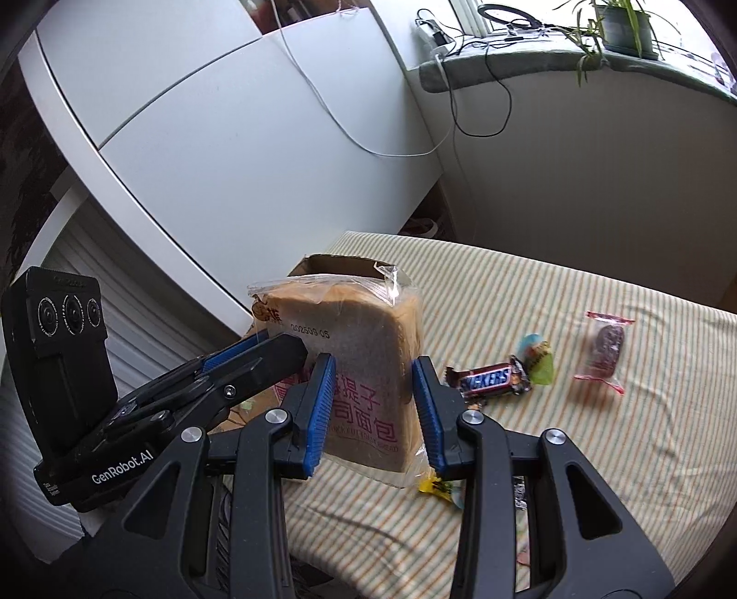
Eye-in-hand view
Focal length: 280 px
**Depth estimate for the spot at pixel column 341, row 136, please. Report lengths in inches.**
18.9 inches

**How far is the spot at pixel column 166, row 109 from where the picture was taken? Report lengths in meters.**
0.249 meters

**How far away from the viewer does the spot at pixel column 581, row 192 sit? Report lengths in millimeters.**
492 millimeters

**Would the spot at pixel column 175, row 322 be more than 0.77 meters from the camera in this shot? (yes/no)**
no

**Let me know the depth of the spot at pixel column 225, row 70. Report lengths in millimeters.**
287 millimeters

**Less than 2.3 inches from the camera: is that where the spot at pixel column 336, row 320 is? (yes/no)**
no

